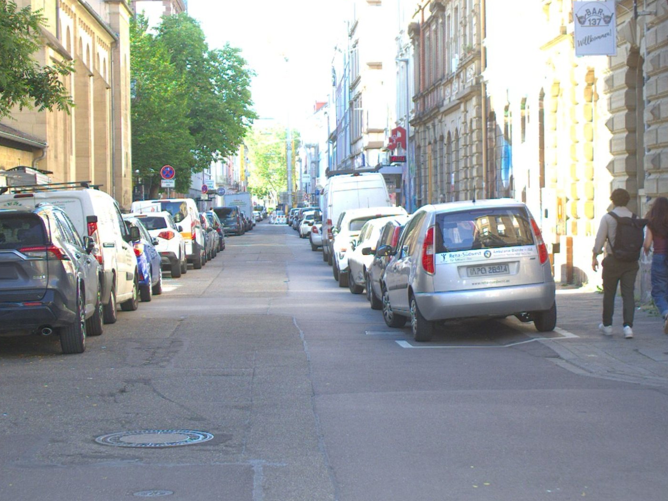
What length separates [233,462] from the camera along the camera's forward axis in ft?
32.1

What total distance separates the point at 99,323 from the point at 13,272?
346 centimetres

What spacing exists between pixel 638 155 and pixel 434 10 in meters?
34.0

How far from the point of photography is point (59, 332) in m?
17.3

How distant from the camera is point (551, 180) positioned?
1348 inches

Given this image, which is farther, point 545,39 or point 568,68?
point 545,39

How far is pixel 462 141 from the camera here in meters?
51.5

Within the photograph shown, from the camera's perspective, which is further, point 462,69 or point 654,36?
point 462,69

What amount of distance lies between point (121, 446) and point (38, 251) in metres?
6.67

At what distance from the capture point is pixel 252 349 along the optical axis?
59.7ft

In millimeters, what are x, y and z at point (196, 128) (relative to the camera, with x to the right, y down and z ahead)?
(-6536, -5766, 77277)

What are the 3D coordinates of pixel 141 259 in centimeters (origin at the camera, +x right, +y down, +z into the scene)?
(-291, 15, 2443)

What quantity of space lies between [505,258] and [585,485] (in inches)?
392

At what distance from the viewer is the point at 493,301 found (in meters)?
18.7

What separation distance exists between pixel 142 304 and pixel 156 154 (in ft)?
168

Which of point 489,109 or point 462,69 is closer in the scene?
point 489,109

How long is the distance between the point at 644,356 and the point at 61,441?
773cm

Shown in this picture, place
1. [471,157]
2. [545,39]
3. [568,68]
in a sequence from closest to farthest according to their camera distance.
[568,68] → [545,39] → [471,157]

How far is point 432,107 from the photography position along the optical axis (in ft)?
198

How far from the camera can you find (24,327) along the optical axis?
55.5 feet

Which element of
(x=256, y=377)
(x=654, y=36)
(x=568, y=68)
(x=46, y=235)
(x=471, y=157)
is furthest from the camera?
(x=471, y=157)

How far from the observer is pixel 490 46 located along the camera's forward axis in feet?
138

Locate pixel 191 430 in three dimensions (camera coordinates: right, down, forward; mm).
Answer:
(-995, 1246, 11334)
